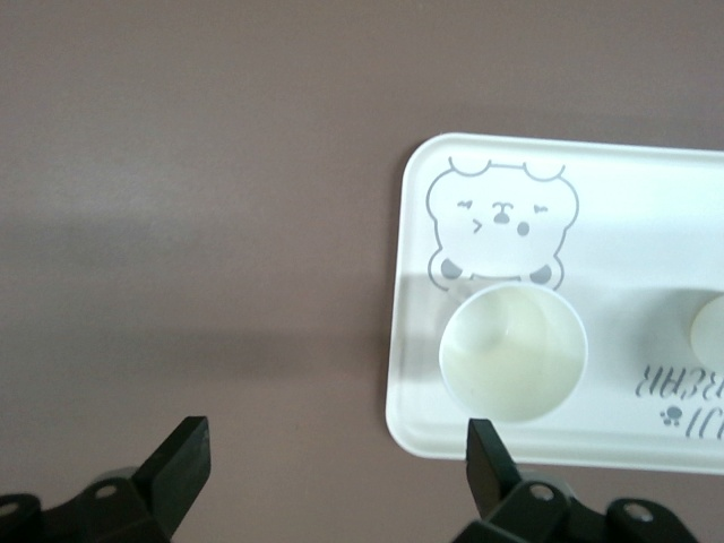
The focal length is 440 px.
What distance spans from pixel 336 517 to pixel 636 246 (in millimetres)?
291

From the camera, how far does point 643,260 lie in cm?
30.0

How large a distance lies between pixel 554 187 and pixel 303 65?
186mm

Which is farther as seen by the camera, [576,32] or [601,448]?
[601,448]

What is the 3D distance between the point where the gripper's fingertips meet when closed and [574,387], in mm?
143

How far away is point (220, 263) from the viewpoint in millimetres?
303

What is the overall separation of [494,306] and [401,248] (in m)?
0.08

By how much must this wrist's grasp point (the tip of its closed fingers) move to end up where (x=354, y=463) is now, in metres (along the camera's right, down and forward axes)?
(0.002, 0.075, 0.156)

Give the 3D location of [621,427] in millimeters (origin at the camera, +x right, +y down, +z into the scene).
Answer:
(185, 109, 315)

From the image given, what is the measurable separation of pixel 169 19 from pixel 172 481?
0.940 ft

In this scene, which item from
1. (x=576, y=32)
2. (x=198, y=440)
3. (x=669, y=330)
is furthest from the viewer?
(x=669, y=330)

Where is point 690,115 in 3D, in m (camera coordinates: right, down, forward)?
(0.217, -0.107, 0.290)

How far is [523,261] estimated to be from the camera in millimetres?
300

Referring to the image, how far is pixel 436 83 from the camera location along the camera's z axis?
288mm

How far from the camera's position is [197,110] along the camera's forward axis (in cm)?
29.1

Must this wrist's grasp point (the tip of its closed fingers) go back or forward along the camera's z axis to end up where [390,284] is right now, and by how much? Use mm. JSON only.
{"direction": "forward", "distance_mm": 140}

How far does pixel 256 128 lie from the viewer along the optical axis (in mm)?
292

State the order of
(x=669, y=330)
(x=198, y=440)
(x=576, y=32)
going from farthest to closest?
(x=669, y=330), (x=576, y=32), (x=198, y=440)

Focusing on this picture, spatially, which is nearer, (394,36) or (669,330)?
(394,36)

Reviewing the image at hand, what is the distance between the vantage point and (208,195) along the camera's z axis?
297 millimetres

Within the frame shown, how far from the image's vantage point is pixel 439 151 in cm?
28.9

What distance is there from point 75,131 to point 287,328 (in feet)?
0.64

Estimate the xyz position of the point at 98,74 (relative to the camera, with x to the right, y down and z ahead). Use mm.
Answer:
(-177, -134, 288)

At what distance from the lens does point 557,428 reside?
1.029 ft

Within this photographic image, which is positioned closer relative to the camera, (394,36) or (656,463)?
(394,36)

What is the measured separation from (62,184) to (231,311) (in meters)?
0.14

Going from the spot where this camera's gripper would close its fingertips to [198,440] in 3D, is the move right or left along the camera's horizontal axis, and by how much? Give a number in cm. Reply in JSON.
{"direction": "left", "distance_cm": 4.4}
